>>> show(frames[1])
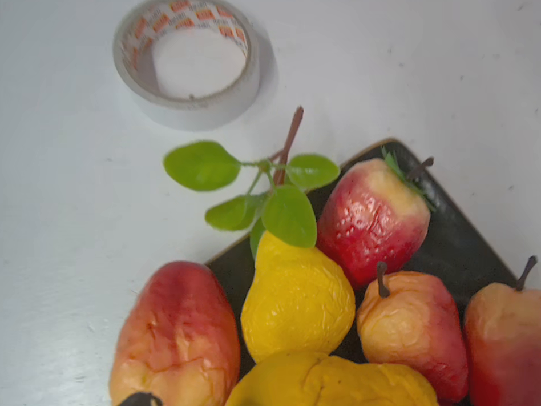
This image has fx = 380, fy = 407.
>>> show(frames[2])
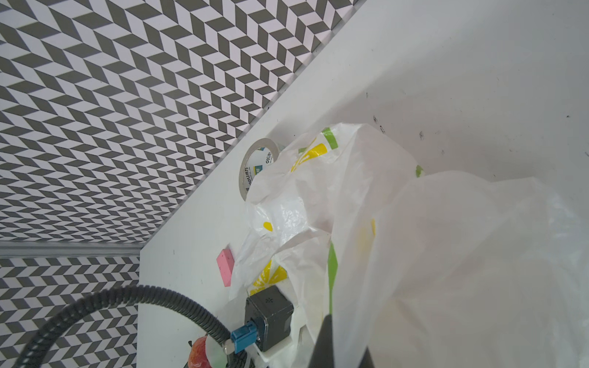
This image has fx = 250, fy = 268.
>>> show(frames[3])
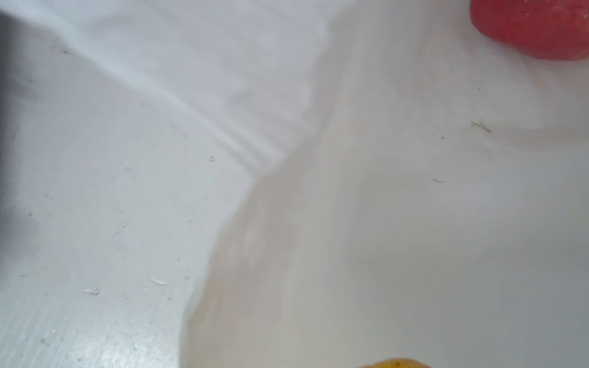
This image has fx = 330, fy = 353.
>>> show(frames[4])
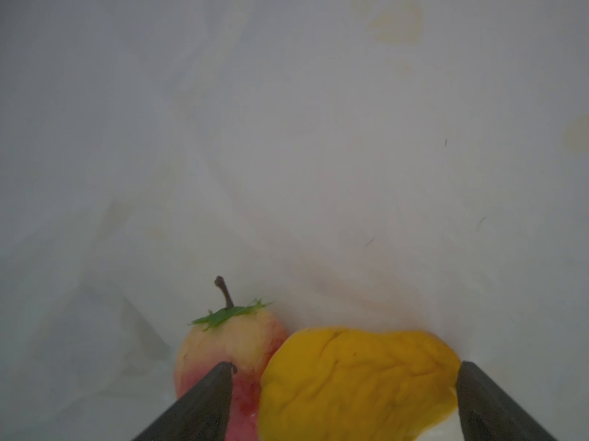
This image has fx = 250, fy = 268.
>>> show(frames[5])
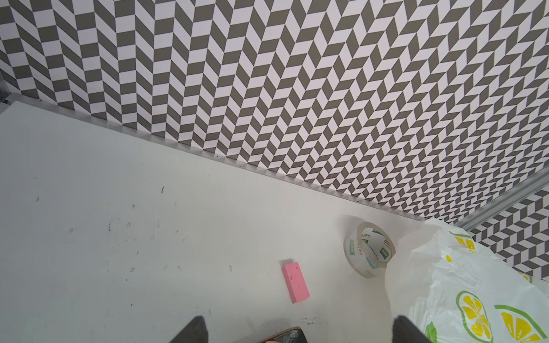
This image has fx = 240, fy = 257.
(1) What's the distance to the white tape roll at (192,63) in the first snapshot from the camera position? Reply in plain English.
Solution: About 29 cm from the camera.
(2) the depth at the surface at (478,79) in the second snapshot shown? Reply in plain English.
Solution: The depth is 23 cm.
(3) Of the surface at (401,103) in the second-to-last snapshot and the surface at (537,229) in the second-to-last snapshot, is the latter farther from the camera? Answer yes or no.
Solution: no
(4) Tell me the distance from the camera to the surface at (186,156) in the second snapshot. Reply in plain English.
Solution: About 58 cm from the camera.
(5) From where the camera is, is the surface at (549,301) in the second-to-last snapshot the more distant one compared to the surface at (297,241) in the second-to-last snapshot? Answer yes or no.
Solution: no
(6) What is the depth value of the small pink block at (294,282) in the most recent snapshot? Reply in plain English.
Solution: The camera is 39 cm from the small pink block at (294,282) in the most recent snapshot.
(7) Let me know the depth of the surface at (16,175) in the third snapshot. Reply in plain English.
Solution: 19 cm.
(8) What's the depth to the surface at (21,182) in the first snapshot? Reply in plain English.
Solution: The depth is 26 cm.
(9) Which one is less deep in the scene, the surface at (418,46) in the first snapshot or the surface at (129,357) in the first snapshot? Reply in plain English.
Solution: The nearer one is the surface at (129,357) in the first snapshot.
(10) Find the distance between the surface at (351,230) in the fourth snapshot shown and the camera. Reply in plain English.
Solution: The camera is 14 cm from the surface at (351,230) in the fourth snapshot shown.
